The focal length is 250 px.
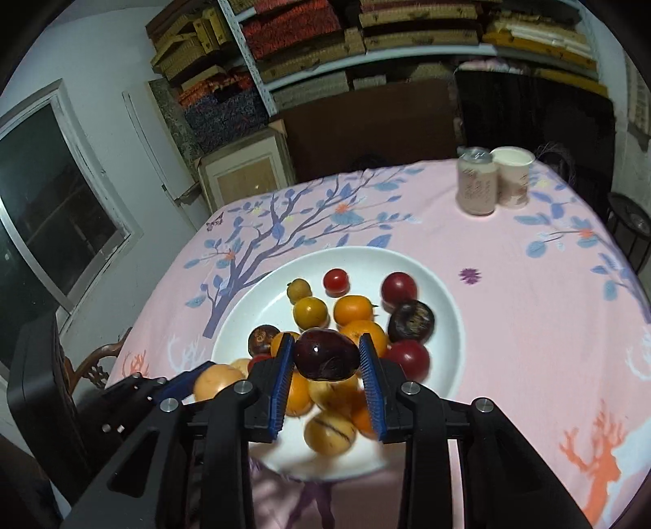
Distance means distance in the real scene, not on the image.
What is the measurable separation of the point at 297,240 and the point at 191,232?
1.309m

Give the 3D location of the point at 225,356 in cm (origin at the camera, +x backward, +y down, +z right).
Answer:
(-25.6, 8.9, -11.5)

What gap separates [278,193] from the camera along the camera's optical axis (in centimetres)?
58.2

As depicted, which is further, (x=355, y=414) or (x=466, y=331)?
(x=466, y=331)

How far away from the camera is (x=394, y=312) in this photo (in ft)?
0.730

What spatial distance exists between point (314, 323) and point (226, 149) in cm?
139.1

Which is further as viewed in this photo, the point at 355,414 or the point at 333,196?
the point at 333,196

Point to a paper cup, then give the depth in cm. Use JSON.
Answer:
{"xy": [512, 177], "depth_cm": 27.1}

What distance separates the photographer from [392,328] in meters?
0.213

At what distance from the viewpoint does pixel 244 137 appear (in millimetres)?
1182

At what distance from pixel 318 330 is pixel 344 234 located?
11.30 inches

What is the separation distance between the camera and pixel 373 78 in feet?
2.934

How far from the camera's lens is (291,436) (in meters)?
0.194

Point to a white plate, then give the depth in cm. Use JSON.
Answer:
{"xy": [448, 321], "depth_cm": 20.6}

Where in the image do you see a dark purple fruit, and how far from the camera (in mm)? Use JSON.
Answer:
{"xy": [325, 352], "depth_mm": 109}

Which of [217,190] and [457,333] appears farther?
[217,190]

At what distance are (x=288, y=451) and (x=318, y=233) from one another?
0.326 meters

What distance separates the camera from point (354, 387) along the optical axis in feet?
0.591

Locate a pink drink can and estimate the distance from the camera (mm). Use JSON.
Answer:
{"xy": [476, 185], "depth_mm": 292}

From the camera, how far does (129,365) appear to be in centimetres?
31.2

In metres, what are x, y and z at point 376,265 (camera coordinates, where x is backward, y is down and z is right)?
(-0.291, -0.014, 0.058)
